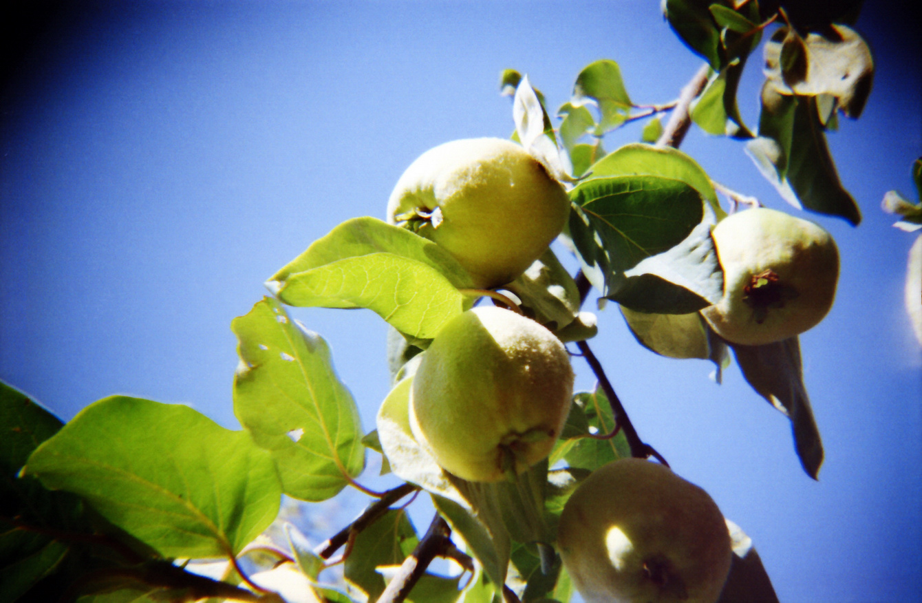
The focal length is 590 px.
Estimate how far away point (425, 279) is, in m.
0.21
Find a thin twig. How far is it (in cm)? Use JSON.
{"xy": [365, 518], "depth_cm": 28.5}
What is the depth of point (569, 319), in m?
0.23
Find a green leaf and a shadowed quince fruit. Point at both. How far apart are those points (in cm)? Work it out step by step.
Green leaf: pixel (164, 475), depth: about 22.2 cm
Shadowed quince fruit: pixel (481, 206), depth: about 21.7 cm
Difference across the image: about 15.7 cm
Depth difference = 22.2 - 21.7 = 0.5 cm
Total distance = sqrt(difference across the image^2 + depth difference^2) = sqrt(15.7^2 + 0.5^2) = 15.7 cm
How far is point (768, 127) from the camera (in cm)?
40.6
